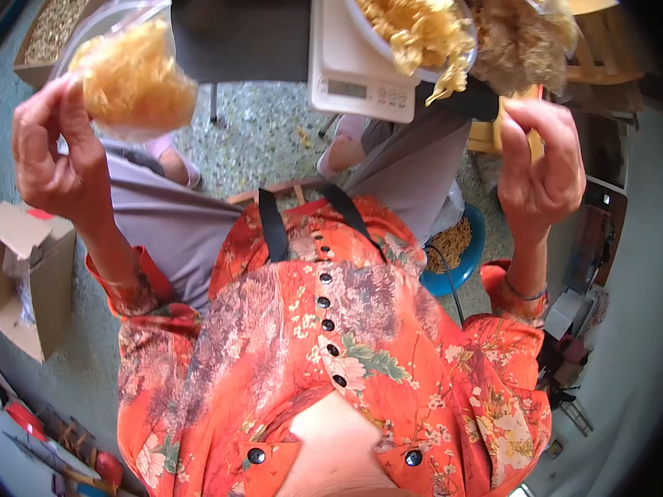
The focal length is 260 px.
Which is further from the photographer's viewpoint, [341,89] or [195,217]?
[195,217]

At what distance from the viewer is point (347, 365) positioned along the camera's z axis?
191 mm

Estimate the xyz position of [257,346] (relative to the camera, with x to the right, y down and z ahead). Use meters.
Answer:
(-0.071, 0.096, 0.228)

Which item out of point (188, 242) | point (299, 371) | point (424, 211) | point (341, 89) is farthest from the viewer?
point (424, 211)

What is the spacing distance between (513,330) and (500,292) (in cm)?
5.5

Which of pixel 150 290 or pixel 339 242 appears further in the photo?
pixel 339 242

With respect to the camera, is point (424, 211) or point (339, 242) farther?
point (424, 211)

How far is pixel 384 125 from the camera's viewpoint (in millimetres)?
505

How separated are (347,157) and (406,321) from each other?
0.563 metres

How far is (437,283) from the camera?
132.0 centimetres

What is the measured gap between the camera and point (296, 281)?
26.4cm

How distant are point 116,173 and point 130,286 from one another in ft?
0.530

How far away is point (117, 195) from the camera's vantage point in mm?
235

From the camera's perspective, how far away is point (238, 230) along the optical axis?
0.348 m

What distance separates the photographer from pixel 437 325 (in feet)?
0.833

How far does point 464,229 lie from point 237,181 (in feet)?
3.277

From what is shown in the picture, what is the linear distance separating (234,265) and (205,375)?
6.88 inches

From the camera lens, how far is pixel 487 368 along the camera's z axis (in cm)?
18.6

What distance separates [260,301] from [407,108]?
0.288 metres

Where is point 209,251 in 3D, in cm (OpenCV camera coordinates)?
(-16.7, 0.4, 32.0)

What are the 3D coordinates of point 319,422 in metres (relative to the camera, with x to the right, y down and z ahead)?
(-0.006, 0.119, 0.144)

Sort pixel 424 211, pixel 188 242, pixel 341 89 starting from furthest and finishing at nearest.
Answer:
pixel 424 211 → pixel 188 242 → pixel 341 89

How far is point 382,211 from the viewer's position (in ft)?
1.376
